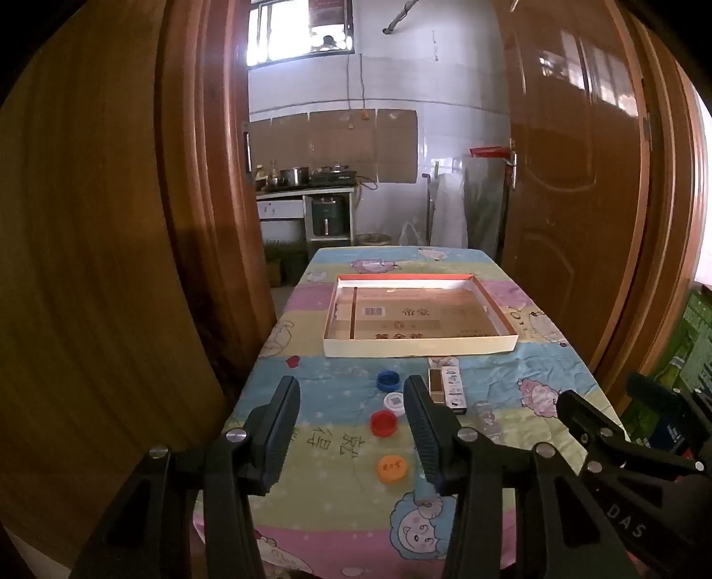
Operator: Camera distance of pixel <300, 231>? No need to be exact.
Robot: 209 cm
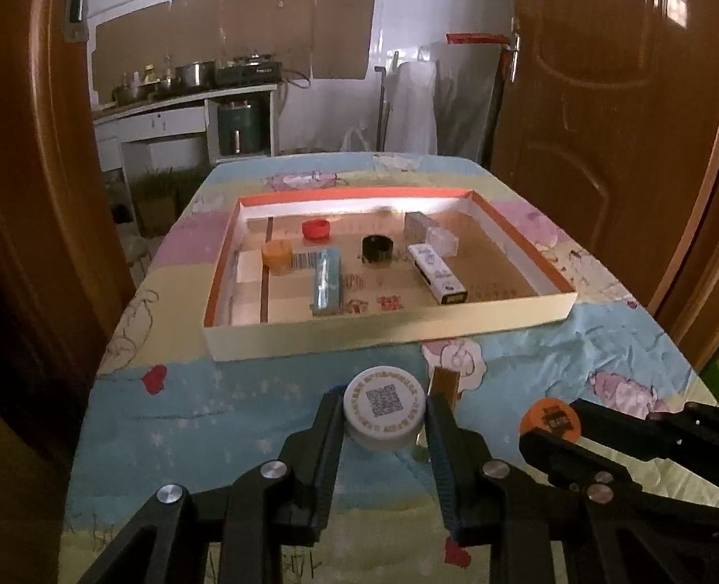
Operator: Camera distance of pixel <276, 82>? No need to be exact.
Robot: 140 cm
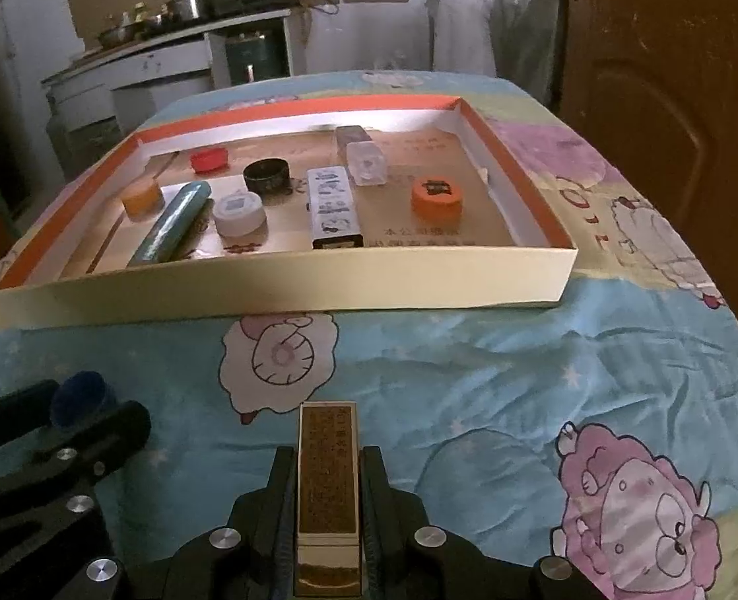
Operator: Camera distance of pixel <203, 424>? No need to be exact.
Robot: 14 cm
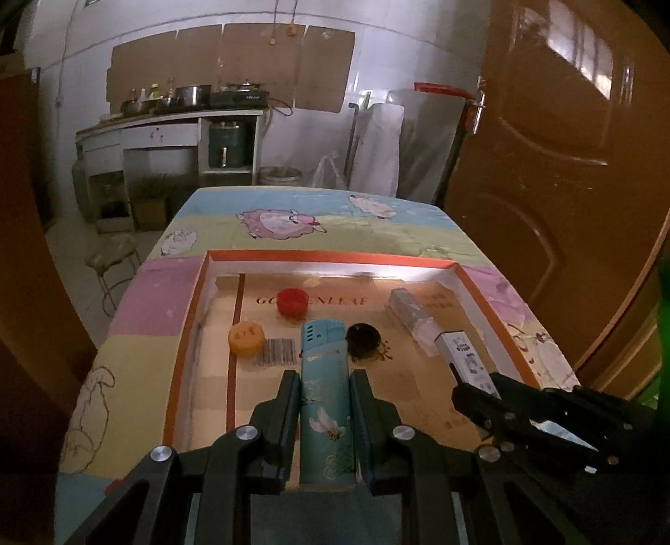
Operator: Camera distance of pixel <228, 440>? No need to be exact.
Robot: 7 cm
